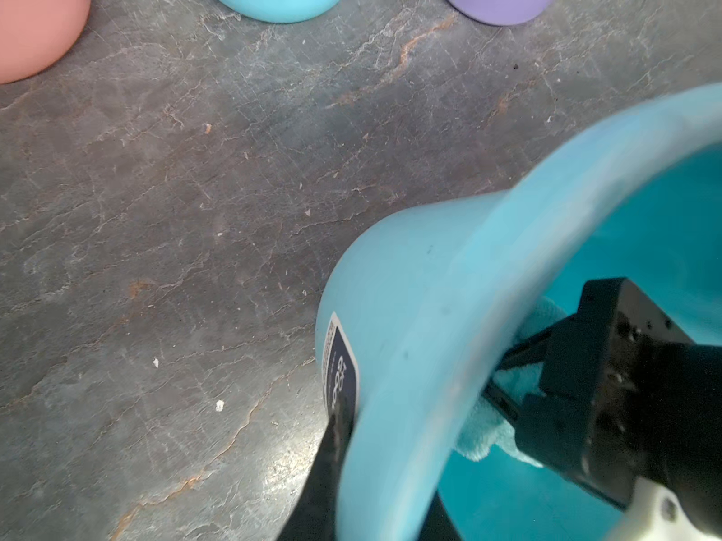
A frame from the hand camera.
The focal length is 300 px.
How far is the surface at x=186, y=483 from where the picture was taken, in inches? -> I'd estimate 9.6 inches.
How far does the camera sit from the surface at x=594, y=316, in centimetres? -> Its depth is about 11.5 centimetres.
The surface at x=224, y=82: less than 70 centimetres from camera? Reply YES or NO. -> YES
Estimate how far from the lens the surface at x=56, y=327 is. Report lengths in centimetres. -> It's roughly 24.2 centimetres from the lens.
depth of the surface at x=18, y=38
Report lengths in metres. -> Estimated at 0.228 metres.
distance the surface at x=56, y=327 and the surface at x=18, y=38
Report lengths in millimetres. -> 206 millimetres or so.
